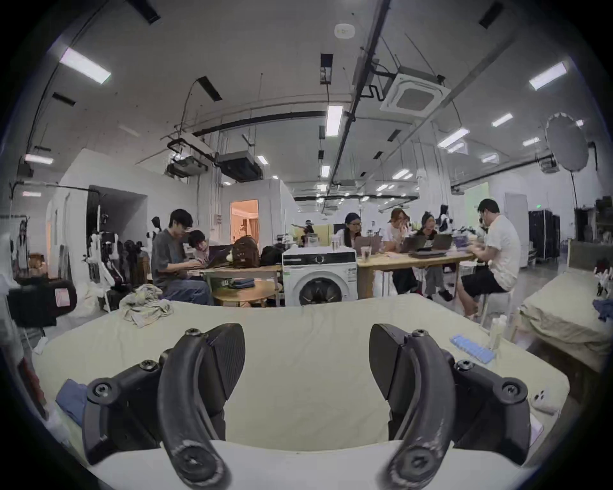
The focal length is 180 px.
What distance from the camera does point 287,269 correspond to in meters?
1.406

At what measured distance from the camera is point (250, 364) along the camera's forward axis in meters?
0.500

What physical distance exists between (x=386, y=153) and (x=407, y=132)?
147.0cm

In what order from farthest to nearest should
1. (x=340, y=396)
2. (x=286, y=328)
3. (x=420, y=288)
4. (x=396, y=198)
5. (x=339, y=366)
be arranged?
(x=396, y=198), (x=420, y=288), (x=286, y=328), (x=339, y=366), (x=340, y=396)

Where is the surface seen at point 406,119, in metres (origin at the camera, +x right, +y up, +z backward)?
(3.652, 4.600, -4.902)

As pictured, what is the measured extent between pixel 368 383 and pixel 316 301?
3.485ft

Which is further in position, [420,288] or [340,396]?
[420,288]

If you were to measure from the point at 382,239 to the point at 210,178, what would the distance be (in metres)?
6.070

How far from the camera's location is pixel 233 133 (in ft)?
18.141

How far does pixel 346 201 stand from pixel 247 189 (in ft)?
13.886

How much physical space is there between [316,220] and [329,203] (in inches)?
38.71

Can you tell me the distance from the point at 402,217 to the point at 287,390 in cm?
221.1

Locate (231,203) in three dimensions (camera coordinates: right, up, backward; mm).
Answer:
(-2780, 1542, -6254)

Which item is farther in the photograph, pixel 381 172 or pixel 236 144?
pixel 381 172

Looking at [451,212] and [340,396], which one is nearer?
[340,396]

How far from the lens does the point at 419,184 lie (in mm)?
5676

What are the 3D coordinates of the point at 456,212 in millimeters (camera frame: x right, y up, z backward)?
(5375, 1169, -4971)

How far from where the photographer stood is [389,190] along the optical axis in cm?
745.2

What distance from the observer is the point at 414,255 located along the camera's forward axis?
143.1 cm

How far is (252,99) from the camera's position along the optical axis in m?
3.876

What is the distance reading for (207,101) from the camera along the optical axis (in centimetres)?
379.0

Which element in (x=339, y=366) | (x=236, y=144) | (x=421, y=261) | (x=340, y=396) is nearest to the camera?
(x=340, y=396)

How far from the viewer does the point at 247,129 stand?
5452 mm
